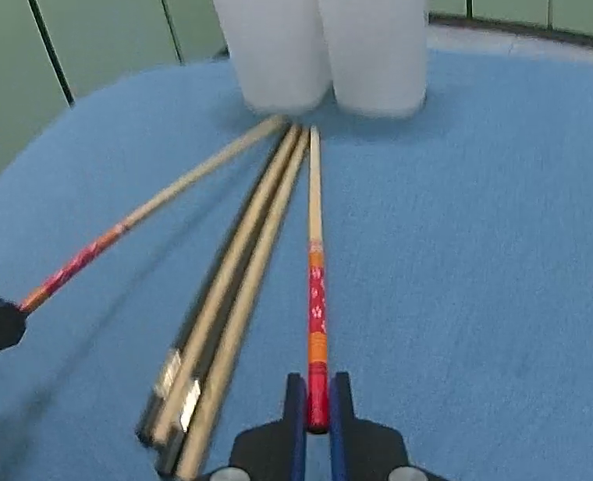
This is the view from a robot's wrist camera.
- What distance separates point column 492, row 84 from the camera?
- 34.0 cm
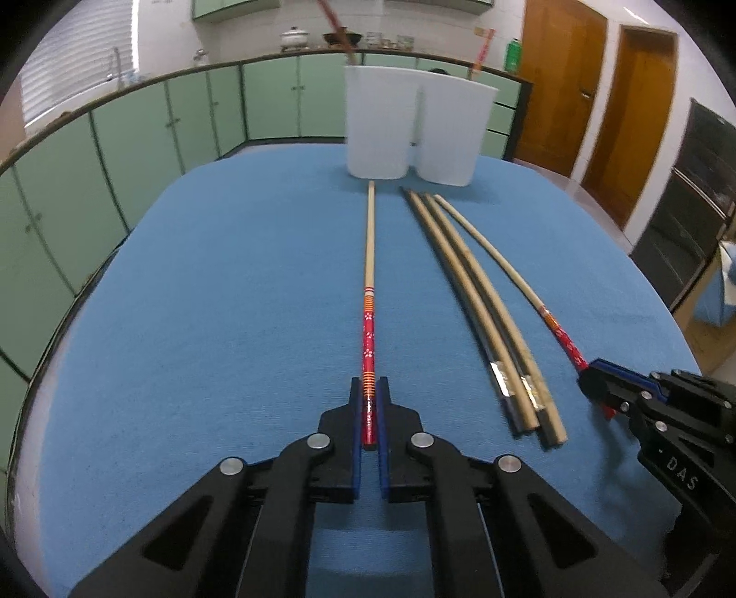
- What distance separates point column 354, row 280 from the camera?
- 17.2 cm
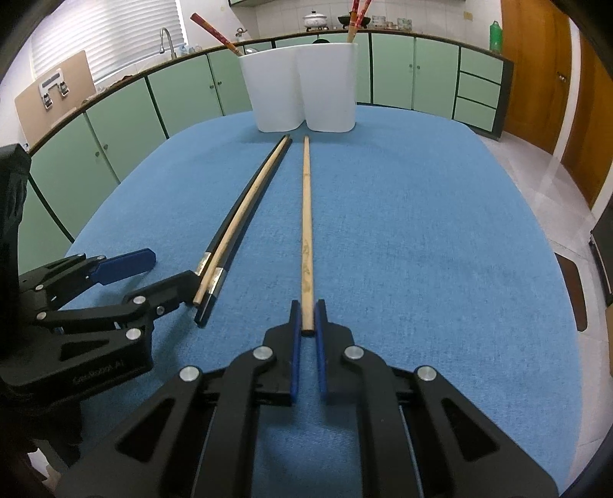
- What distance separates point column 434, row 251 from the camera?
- 14.3 cm
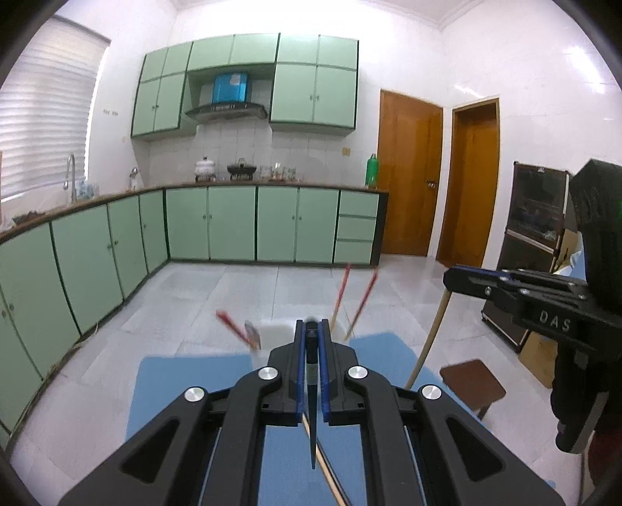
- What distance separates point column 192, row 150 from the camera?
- 219.9 cm
